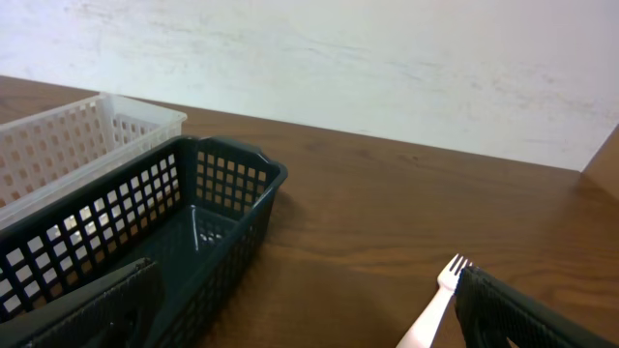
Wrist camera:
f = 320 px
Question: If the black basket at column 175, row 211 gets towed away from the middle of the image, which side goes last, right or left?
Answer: right

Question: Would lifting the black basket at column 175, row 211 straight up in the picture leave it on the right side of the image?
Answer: no

